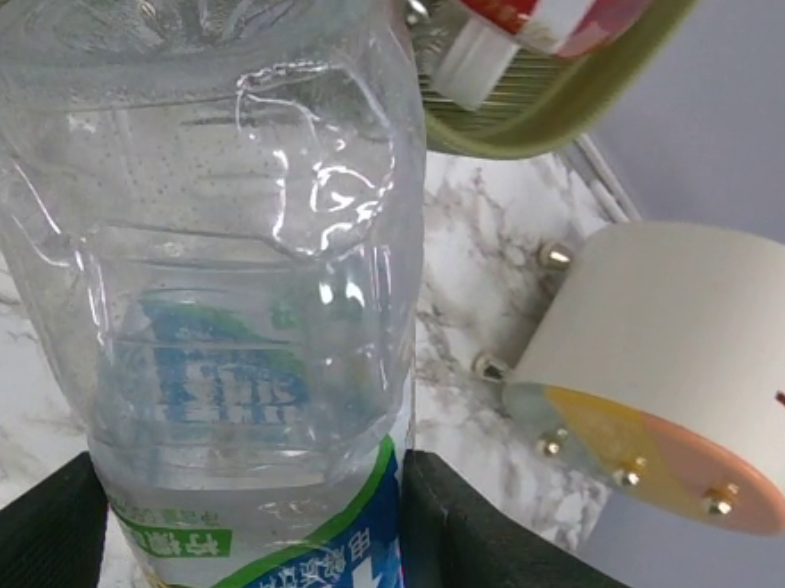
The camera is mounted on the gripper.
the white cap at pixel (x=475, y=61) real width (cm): 1.4
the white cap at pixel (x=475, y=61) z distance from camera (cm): 18.9
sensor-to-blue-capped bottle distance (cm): 11.2
